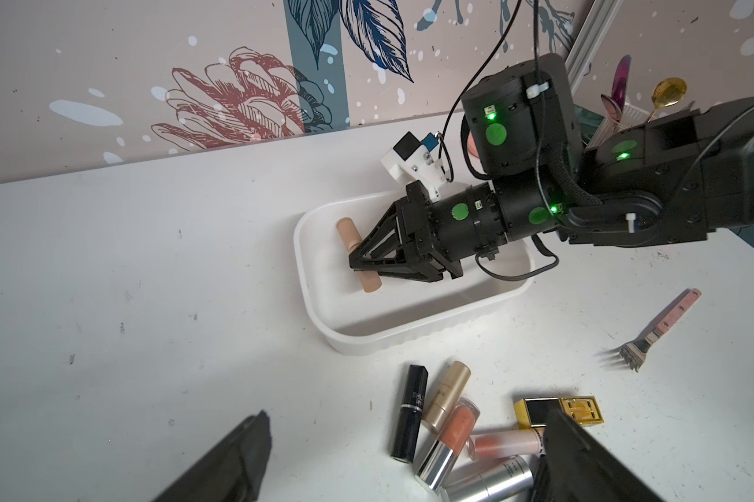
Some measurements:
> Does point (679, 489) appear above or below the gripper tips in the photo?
below
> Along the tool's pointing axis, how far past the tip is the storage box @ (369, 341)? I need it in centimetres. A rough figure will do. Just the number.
15
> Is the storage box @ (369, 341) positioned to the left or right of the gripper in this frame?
left
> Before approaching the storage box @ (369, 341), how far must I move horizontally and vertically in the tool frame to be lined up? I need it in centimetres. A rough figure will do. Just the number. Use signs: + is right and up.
[-4, -10]
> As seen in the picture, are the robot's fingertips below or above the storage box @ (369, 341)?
below
